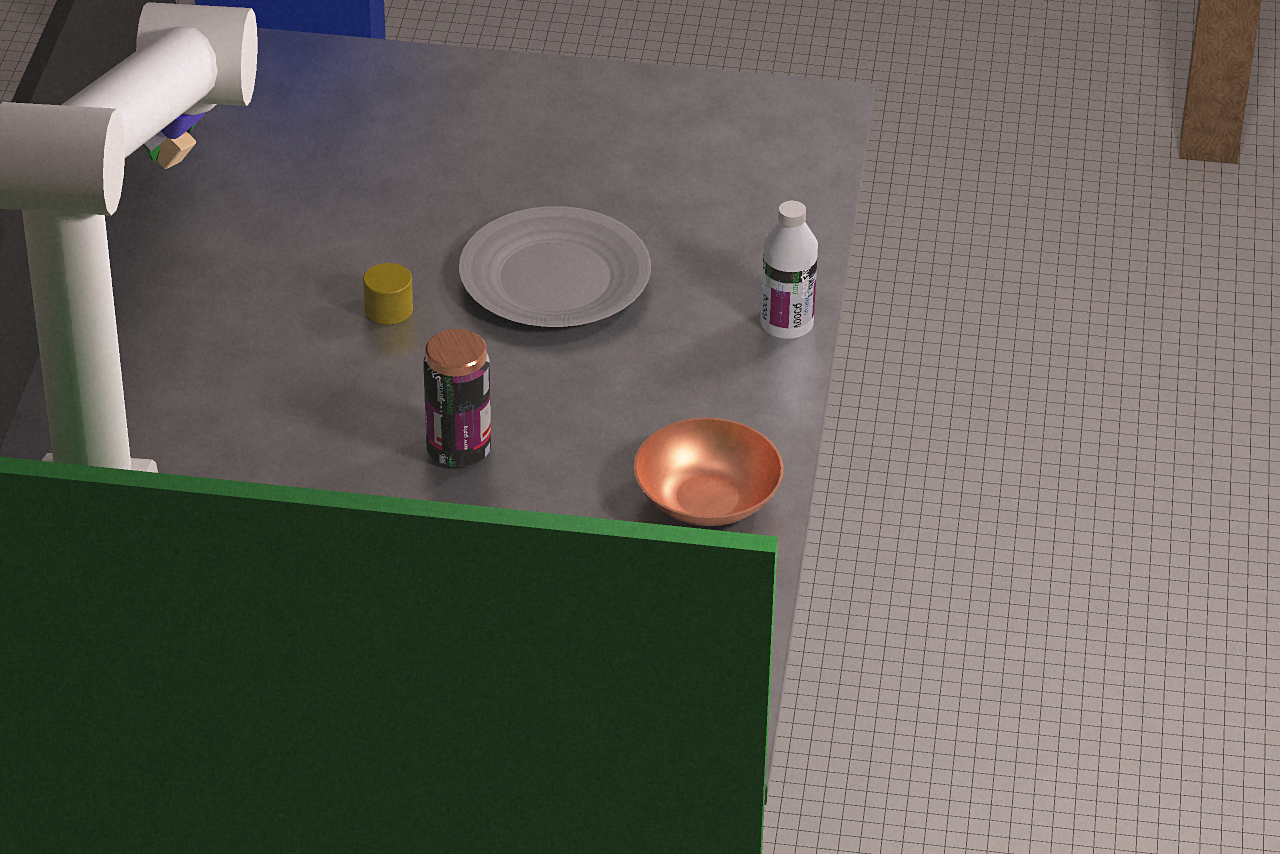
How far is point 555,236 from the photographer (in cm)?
422.1

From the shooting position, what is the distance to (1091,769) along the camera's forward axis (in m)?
4.71

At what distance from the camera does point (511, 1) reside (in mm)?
5985

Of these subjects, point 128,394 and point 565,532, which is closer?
point 565,532

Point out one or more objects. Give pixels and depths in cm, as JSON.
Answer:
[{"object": "bowl", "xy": [708, 470], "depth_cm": 392.5}, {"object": "bottle", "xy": [789, 274], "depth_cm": 403.8}]

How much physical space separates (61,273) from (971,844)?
171.0 cm

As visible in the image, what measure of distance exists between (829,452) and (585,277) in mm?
1068

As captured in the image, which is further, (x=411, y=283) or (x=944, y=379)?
(x=944, y=379)

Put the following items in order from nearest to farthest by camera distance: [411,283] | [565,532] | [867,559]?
[565,532] < [411,283] < [867,559]

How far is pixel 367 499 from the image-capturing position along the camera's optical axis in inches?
125.08

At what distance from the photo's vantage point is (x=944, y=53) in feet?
19.32

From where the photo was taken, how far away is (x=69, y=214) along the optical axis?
330.9 cm

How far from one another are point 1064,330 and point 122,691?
7.621ft

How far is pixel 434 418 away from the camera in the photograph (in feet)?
12.76

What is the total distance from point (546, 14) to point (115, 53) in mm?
1767

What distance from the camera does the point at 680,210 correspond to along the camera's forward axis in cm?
427.1

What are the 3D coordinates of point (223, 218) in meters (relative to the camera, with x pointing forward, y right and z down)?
(4.249, -0.483, -0.242)

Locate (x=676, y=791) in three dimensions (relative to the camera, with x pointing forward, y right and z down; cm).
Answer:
(334.6, 3.3, 33.3)
